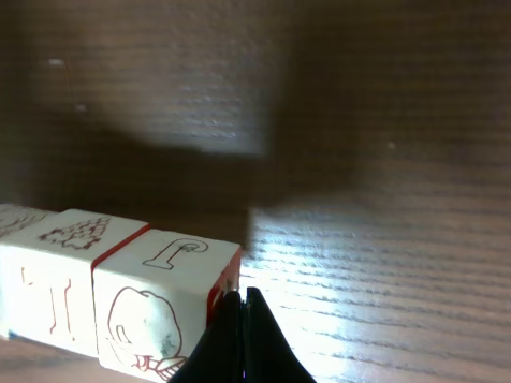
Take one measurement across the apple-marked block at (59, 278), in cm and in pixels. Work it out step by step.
True size ≈ 4.0 cm
Edges: (42, 341), (79, 210)
Apparent size = √((79 - 42)² + (341 - 210)²) = 136 px
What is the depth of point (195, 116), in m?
0.119
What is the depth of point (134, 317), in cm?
8.5
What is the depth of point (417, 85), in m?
0.102
